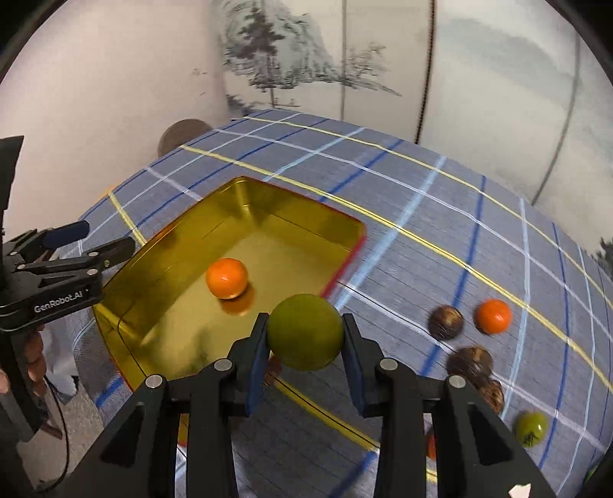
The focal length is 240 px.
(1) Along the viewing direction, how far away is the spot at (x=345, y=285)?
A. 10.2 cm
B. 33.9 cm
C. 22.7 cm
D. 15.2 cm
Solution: C
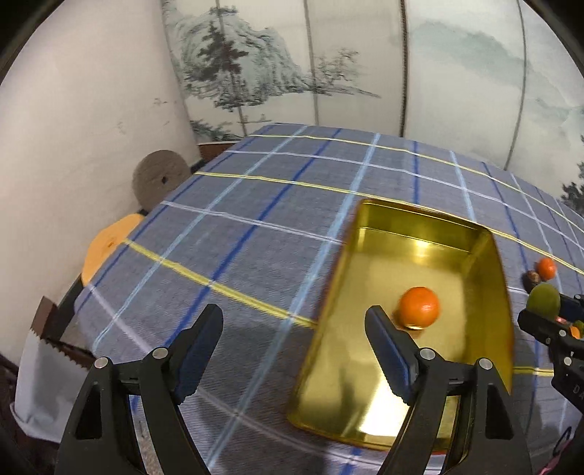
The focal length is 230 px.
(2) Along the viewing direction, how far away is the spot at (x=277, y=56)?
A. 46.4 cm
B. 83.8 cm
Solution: B
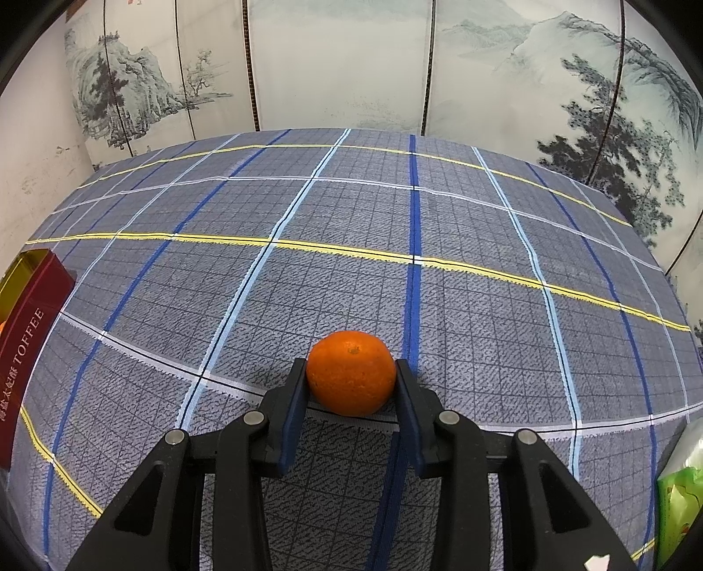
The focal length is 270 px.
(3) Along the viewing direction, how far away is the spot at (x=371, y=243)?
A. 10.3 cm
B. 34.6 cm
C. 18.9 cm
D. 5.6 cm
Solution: C
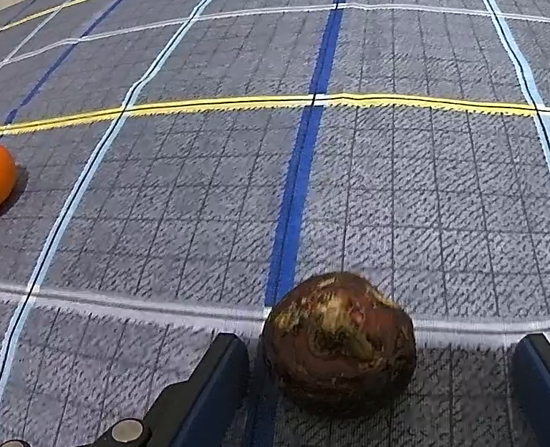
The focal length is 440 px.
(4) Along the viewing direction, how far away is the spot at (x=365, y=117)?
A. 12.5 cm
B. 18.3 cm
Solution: B
